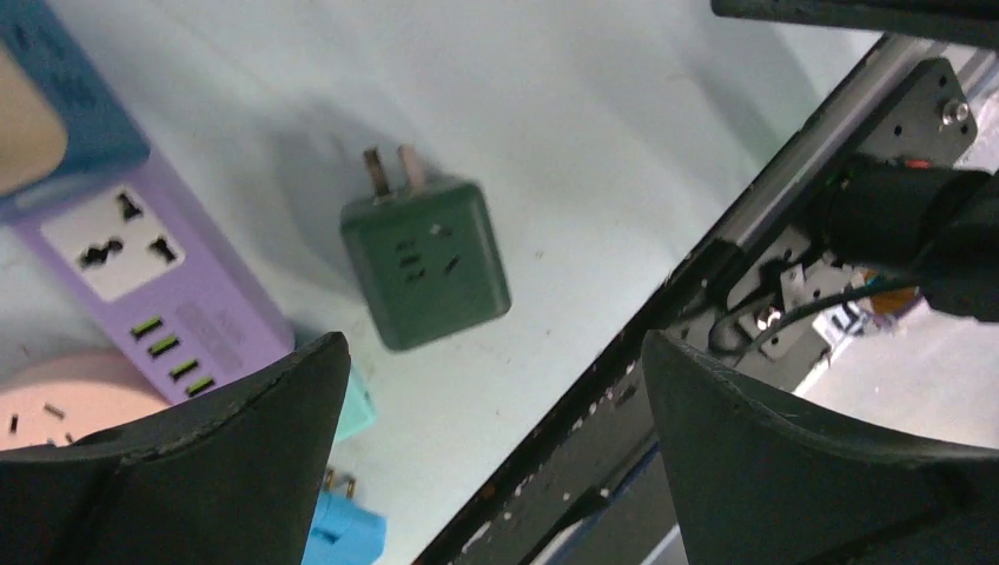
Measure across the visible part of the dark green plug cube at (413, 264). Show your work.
True size ≈ 5.4 cm
Edge pixels: (360, 282), (493, 238)
Size in the image = √((493 - 360)² + (282 - 238)²) = 140 px
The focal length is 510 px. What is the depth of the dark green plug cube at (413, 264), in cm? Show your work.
Distance from the camera = focal length · true size / size in the image = 510 · 5.4 / 140 = 19.7 cm
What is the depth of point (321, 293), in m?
0.241
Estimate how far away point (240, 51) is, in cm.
20.6
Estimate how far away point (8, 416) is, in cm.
19.1
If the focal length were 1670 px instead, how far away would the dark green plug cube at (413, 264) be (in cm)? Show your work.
Distance from the camera = focal length · true size / size in the image = 1670 · 5.4 / 140 = 64.4 cm
